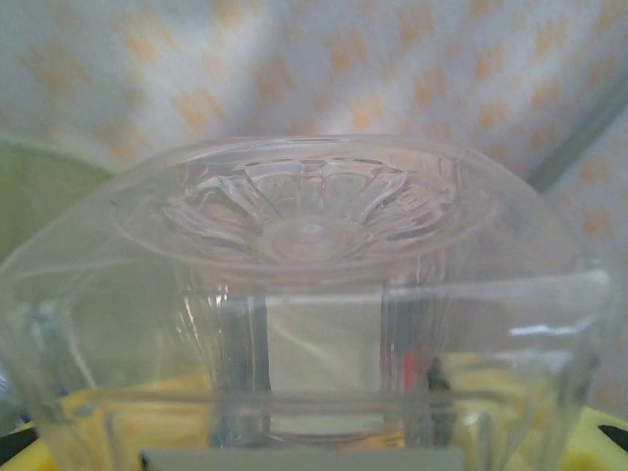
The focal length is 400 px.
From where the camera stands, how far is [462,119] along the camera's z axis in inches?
23.97

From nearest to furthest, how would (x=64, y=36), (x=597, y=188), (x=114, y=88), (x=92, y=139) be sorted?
(x=64, y=36) < (x=114, y=88) < (x=92, y=139) < (x=597, y=188)

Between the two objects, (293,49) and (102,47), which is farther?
(293,49)

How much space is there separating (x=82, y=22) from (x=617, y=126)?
0.787 m

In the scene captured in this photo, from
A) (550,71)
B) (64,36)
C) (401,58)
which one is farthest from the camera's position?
(550,71)

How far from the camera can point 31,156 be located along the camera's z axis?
0.307 m

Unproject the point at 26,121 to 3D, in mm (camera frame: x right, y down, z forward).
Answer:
(-304, -121, 414)

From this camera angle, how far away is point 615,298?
62.5 centimetres

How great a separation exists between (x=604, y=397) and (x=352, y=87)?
63.3cm

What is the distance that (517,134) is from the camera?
2.197 feet

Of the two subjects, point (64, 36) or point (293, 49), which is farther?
point (293, 49)

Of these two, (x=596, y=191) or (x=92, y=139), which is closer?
(x=92, y=139)

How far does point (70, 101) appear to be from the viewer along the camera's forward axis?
0.414 metres

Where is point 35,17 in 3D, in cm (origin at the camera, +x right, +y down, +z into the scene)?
(-25.4, -19.9, 35.8)

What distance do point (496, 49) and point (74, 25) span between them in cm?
51.0

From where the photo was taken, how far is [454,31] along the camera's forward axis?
0.501 metres

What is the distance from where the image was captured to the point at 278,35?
43.7cm

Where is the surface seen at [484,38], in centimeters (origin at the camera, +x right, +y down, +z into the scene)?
(22.6, -26.1, 52.1)

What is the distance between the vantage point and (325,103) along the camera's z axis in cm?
51.4

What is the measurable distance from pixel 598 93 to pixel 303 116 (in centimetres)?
52.0

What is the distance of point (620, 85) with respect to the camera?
64.6 cm

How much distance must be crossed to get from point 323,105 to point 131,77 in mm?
229

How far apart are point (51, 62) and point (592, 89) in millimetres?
769
